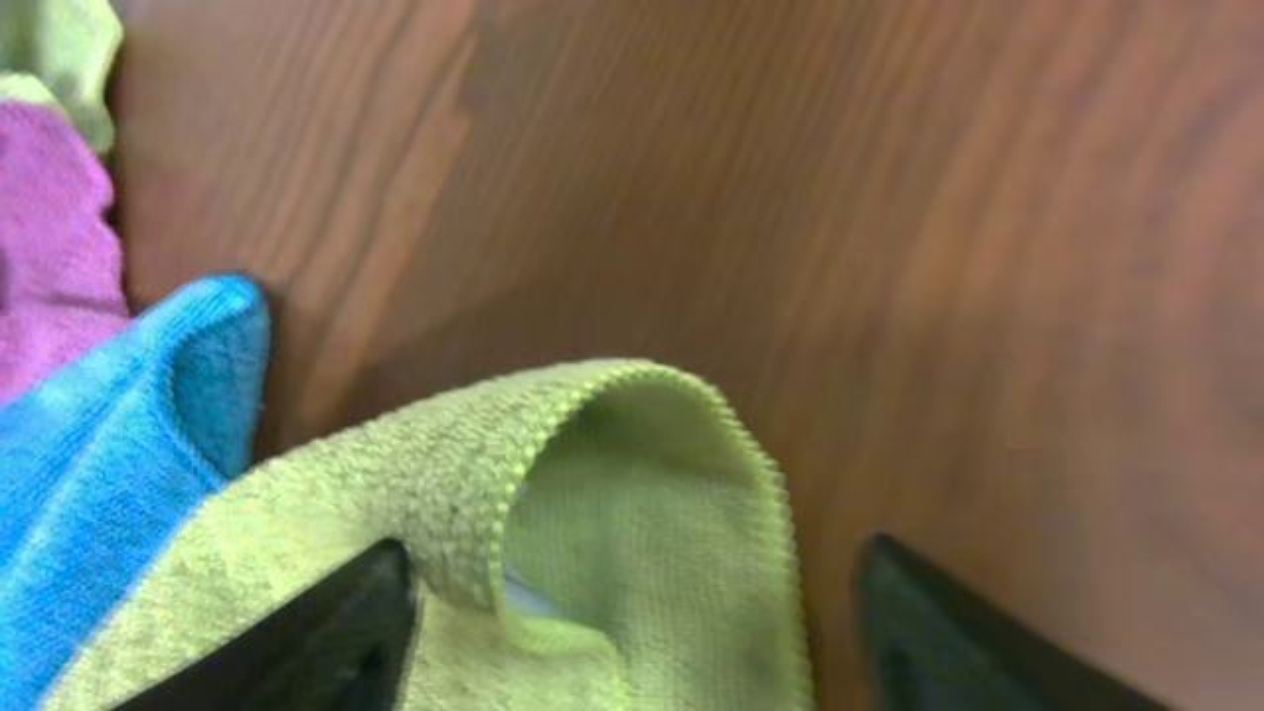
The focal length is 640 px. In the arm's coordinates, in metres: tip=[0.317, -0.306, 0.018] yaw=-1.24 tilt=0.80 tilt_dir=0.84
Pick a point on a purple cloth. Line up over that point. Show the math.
Purple cloth: at (64, 307)
Going straight down, the gripper lands at: (684, 575)
Gap right in the image ≈ -0.238 m
Gap up in the image ≈ 0.083 m
Image right, in the arm's axes = (cos(yaw), sin(yaw)) = (cos(-1.24), sin(-1.24)) = (0.325, -0.946)
Image up, in the arm's axes = (-sin(yaw), cos(yaw)) = (0.946, 0.325)
Move = gap right × image right + gap up × image up = -0.238 × (0.325, -0.946) + 0.083 × (0.946, 0.325) = (0.001, 0.252) m
Goal = tip + move = (0.317, -0.306) + (0.001, 0.252) = (0.318, -0.054) m
Distance to move = √(0.001² + 0.252²) = 0.252 m
Lined up before moving (within 0.02 m)? 0.252 ≥ 0.02, so no
